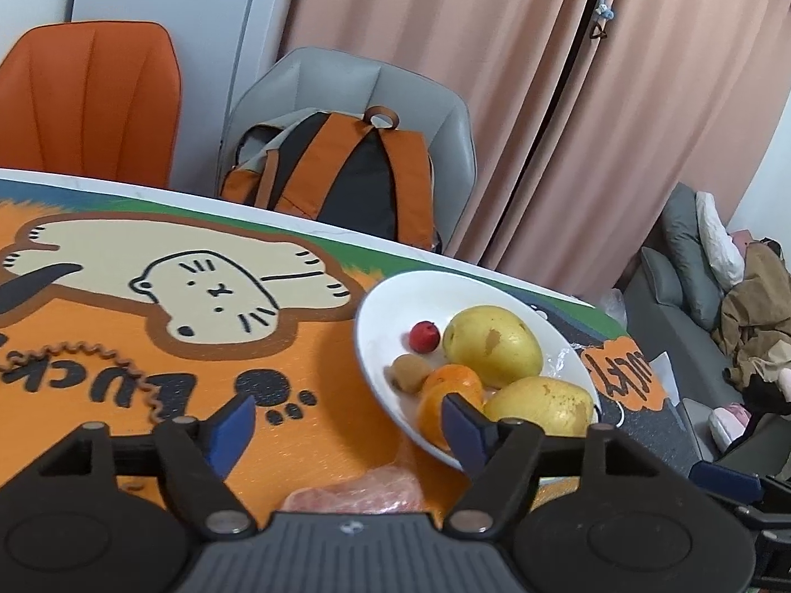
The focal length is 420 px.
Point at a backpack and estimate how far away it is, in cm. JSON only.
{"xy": [330, 168], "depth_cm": 64.6}
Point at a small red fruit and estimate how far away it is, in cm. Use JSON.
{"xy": [423, 336], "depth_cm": 31.2}
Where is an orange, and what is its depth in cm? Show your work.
Pixel: (454, 374)
Edges: (426, 378), (480, 379)
Size in the image = √((480 − 426)² + (379 − 378)²) = 54 px
Physical size ≈ 3.4 cm
Depth = focal length × physical size / size in the image = 420 × 3.4 / 54 = 26.4 cm
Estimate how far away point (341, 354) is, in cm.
30.6
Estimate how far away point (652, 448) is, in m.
0.312
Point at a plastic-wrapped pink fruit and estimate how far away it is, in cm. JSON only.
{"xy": [386, 490], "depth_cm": 20.4}
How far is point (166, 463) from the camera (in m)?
0.077
